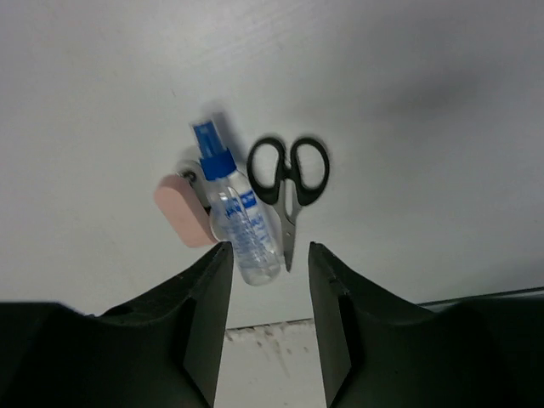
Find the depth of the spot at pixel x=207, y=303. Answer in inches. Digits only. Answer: 4.1
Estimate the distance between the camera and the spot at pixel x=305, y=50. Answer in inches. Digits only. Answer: 8.0
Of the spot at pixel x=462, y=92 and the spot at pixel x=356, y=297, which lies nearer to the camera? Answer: spot at pixel x=356, y=297
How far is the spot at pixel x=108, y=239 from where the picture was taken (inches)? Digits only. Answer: 11.8
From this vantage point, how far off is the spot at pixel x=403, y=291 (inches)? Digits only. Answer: 10.8
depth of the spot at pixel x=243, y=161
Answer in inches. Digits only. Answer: 9.6
